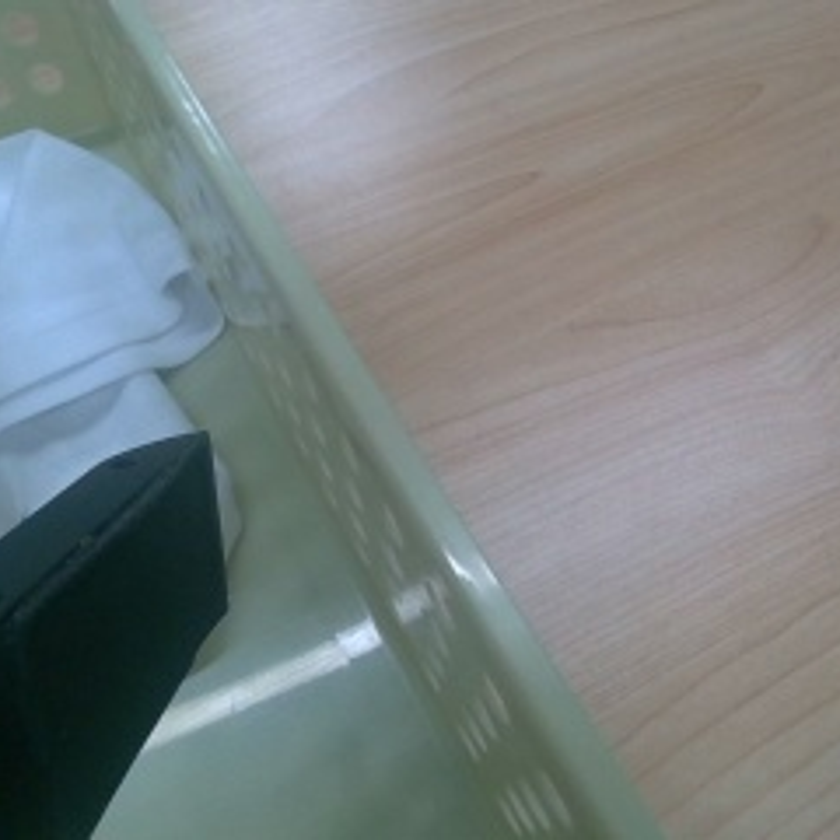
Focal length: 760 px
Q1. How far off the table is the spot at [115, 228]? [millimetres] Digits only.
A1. 15

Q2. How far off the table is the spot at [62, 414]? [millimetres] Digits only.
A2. 17

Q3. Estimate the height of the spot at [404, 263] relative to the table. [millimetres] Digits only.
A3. 0

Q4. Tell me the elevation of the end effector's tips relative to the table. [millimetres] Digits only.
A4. 78

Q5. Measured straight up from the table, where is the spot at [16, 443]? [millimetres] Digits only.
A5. 19

